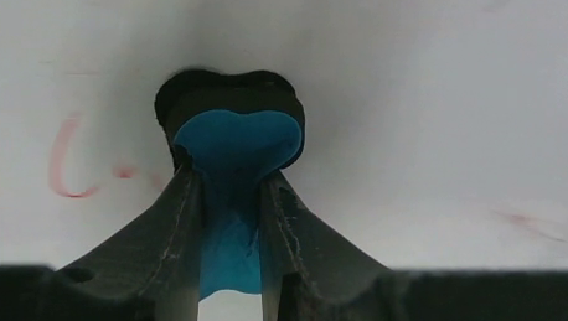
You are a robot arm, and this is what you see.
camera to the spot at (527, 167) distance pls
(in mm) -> Around 172 mm
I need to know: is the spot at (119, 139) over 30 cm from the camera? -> No
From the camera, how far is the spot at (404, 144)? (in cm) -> Around 16.3 cm
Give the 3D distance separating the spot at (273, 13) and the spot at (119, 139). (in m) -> Around 0.064 m
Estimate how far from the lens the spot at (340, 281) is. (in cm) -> Around 7.4 cm
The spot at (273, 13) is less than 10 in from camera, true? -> Yes
